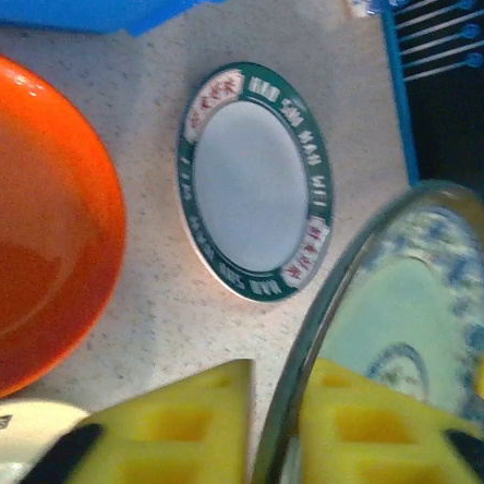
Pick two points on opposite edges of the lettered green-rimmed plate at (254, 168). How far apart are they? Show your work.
Physical size: about 17.5 cm
Opposite edges: (238, 64), (271, 300)
Apparent size = sqrt((271 - 238)^2 + (300 - 64)^2) = 238 px
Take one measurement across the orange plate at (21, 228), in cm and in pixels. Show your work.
Physical size: about 14.2 cm
Opposite edges: (20, 68), (20, 387)
Apparent size = 387 - 68 = 319 px
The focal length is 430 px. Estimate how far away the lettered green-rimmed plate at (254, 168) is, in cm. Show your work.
Depth = focal length * physical size / apparent size = 430 * 17.5 / 238 = 31.6 cm
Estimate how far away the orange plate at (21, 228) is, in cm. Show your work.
Depth = focal length * physical size / apparent size = 430 * 14.2 / 319 = 19.1 cm
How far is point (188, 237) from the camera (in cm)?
26.1
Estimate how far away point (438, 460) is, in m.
0.055
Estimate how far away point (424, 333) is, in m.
0.149
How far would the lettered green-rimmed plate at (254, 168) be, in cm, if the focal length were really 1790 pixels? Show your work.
Depth = focal length * physical size / apparent size = 1790 * 17.5 / 238 = 131.6 cm
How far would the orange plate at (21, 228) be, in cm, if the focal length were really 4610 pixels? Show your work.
Depth = focal length * physical size / apparent size = 4610 * 14.2 / 319 = 205.2 cm
